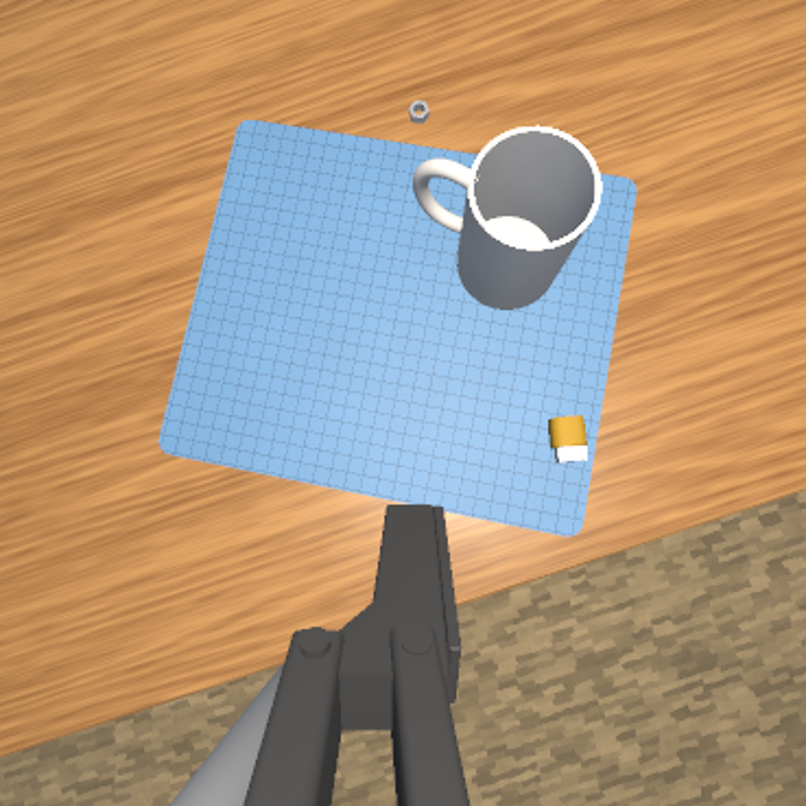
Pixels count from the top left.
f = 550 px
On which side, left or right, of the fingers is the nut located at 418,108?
left

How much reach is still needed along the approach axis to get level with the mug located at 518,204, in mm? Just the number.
297

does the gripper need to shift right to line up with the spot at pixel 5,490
No

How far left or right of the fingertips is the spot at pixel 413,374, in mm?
37 left

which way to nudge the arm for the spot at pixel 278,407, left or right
left

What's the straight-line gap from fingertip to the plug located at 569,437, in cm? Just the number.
23.7

